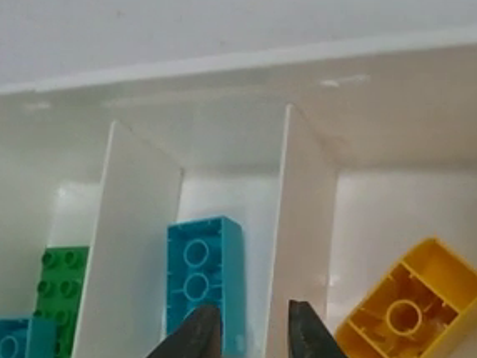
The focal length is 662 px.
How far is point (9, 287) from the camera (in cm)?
35.5
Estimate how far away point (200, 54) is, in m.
0.373
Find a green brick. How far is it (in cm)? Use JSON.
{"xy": [64, 287], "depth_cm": 35.3}
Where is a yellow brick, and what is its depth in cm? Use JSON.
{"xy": [416, 312], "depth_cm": 24.8}
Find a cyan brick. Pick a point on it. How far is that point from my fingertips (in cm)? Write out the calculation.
Where the fingertips would meet: at (253, 318), depth ≈ 14.9 cm
Cyan brick: at (196, 268), depth ≈ 31.2 cm
Forward = object depth - fingertip depth = 31.2 - 14.9 = 16.3 cm
Right of the fingertips ≈ -3.3 cm
Down from the fingertips ≈ -0.2 cm
Straight-line distance = √(forward² + right² + down²) = √(16.3² + (-3.3)² + (-0.2)²) = 16.6 cm
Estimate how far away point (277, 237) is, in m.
0.249
